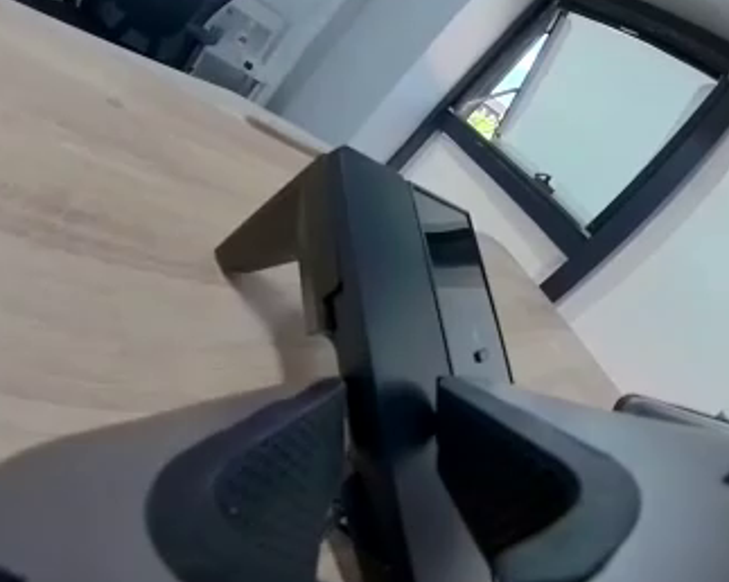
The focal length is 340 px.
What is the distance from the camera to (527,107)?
1.301m

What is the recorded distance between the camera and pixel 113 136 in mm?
172

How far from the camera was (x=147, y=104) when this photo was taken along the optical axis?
21.5 centimetres

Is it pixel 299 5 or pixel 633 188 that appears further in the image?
pixel 299 5

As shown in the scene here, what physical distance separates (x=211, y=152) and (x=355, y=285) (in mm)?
201

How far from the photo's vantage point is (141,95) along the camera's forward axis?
21.4 centimetres

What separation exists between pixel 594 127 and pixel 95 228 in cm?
151.1

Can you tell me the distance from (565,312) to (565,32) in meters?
1.212

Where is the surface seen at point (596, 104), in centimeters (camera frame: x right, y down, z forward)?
(92.8, -70.3, 103.4)

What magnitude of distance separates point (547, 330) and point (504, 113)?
129.2 centimetres

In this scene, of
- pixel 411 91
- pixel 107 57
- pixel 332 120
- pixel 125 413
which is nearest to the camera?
pixel 125 413

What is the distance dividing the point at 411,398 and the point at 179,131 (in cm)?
24.6

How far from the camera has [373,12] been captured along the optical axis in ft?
4.380

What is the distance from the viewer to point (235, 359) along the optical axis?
0.483 feet

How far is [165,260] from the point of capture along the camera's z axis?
0.152 meters

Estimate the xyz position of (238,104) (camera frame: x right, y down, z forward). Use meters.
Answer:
(-0.145, -0.201, 0.330)

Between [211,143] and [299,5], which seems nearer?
[211,143]

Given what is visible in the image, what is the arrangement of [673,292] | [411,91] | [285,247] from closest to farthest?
[285,247] < [673,292] < [411,91]

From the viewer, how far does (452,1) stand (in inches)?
39.15

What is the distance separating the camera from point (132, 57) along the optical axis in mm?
236

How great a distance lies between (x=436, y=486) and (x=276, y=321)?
11.0 cm

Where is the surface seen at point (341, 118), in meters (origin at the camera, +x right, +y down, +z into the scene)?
(-0.108, -0.749, 1.355)

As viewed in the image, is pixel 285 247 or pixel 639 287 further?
pixel 639 287
